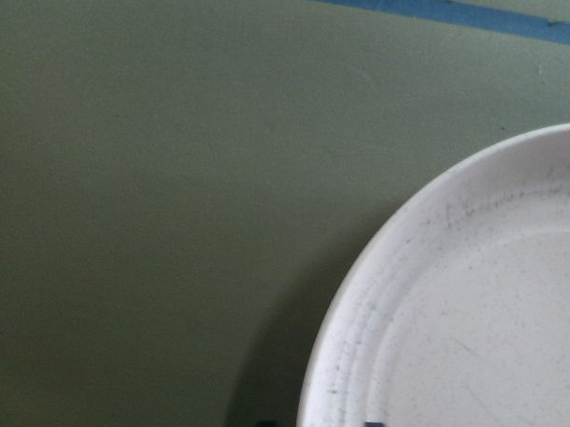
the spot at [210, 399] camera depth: 16.6cm
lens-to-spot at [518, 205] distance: 16.9cm
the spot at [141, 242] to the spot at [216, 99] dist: 6.2cm
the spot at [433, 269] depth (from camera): 16.6cm
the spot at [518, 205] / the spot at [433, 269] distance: 4.3cm
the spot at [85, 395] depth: 16.3cm
